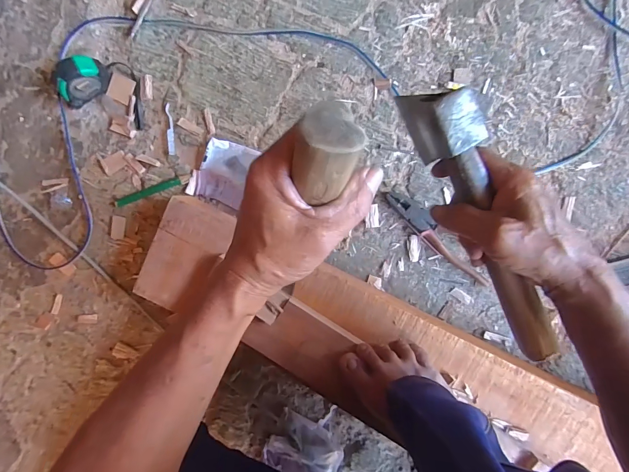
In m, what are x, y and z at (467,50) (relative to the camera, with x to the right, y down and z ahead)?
(0.218, -0.265, 0.482)

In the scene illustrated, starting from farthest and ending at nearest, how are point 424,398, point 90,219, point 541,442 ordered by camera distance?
1. point 90,219
2. point 541,442
3. point 424,398

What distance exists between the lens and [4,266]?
567mm

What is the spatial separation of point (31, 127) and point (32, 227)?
15.9cm

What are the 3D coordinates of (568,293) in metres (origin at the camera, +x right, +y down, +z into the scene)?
(0.199, 0.045, 0.265)

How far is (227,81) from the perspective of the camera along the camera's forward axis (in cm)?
50.7

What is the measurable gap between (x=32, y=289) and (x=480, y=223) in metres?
0.68

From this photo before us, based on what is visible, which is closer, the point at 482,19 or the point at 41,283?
the point at 482,19

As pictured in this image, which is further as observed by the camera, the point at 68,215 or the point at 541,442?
the point at 68,215

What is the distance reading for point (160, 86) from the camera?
517mm

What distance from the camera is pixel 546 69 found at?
47.4cm

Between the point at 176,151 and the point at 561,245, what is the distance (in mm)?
501

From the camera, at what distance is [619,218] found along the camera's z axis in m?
0.48

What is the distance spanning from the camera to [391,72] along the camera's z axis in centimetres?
49.4

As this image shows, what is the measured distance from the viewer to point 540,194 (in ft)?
0.85

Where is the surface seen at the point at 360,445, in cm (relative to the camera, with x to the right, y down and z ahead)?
(7.6, 34.6, 55.6)

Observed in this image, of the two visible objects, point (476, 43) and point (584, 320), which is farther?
point (476, 43)

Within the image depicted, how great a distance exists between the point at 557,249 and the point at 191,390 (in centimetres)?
28.2

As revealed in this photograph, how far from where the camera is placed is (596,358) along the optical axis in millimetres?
274

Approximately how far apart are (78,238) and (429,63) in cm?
60.8

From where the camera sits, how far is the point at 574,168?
482 millimetres

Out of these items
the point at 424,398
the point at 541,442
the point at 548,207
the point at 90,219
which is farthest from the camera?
the point at 90,219

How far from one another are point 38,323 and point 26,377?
10.1 centimetres
